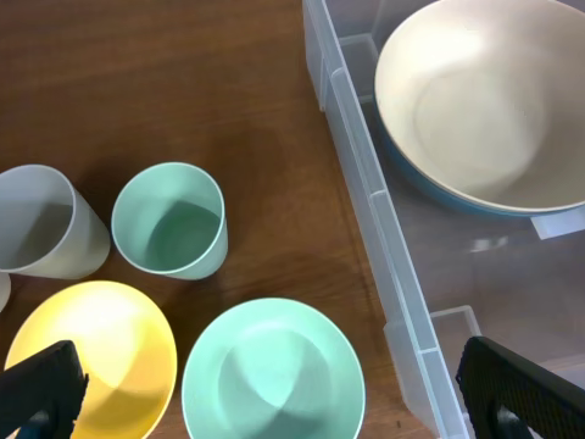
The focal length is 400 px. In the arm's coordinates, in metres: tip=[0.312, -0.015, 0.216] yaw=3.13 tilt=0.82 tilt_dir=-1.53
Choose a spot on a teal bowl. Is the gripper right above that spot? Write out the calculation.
Teal bowl: pixel (272, 382)
Spot straight below the gripper: (288, 366)
Offset right in the image ≈ -0.012 m
Offset up in the image ≈ -0.011 m
Image right, in the arm's axes = (cos(yaw), sin(yaw)) = (cos(3.13), sin(3.13)) = (-1.000, 0.012)
Image up, in the arm's axes = (-sin(yaw), cos(yaw)) = (-0.012, -1.000)
Move = offset right × image right + offset up × image up = -0.012 × (-1.000, 0.012) + (-0.011) × (-0.012, -1.000) = (0.012, 0.011) m
New position = tip + move = (0.312, -0.015) + (0.012, 0.011) = (0.324, -0.004) m
Length of the move = √(0.012² + 0.011²) = 0.016 m
Lined up (within 0.02 m)? 0.016 < 0.02, so yes
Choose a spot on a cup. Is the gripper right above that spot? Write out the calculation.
Cup: pixel (170, 232)
Spot straight below the gripper: (288, 366)
Offset right in the image ≈ -0.101 m
Offset up in the image ≈ 0.107 m
Image right, in the arm's axes = (cos(yaw), sin(yaw)) = (cos(3.13), sin(3.13)) = (-1.000, 0.012)
Image up, in the arm's axes = (-sin(yaw), cos(yaw)) = (-0.012, -1.000)
Move = offset right × image right + offset up × image up = -0.101 × (-1.000, 0.012) + 0.107 × (-0.012, -1.000) = (0.100, -0.108) m
New position = tip + move = (0.312, -0.015) + (0.100, -0.108) = (0.412, -0.123) m
Length of the move = √(0.100² + (-0.108)²) = 0.147 m
Lined up (within 0.02 m)? 0.147 ≥ 0.02, so no
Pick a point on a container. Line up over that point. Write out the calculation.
Container: pixel (453, 260)
Spot straight below the gripper: (288, 366)
Offset right in the image ≈ 0.138 m
Offset up in the image ≈ 0.085 m
Image right, in the arm's axes = (cos(yaw), sin(yaw)) = (cos(3.13), sin(3.13)) = (-1.000, 0.012)
Image up, in the arm's axes = (-sin(yaw), cos(yaw)) = (-0.012, -1.000)
Move = offset right × image right + offset up × image up = 0.138 × (-1.000, 0.012) + 0.085 × (-0.012, -1.000) = (-0.139, -0.083) m
New position = tip + move = (0.312, -0.015) + (-0.139, -0.083) = (0.173, -0.098) m
Length of the move = √((-0.139)² + (-0.083)²) = 0.162 m
Already lined up (within 0.02 m)? 0.162 ≥ 0.02, so no
